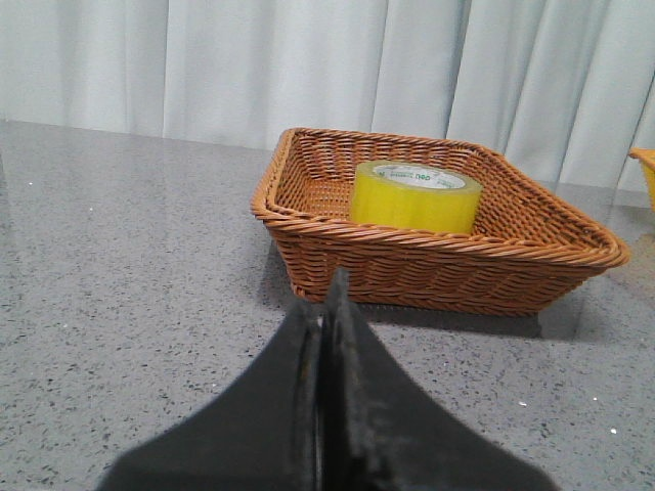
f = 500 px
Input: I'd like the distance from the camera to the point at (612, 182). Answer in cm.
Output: I'd say 79.8 centimetres.
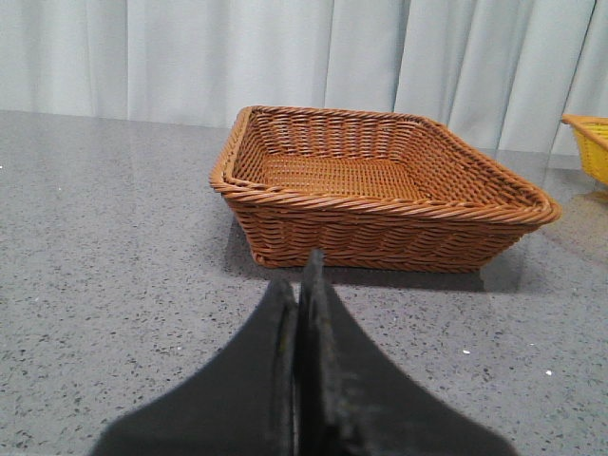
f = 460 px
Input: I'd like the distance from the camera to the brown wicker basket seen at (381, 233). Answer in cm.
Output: I'd say 31.3 centimetres.
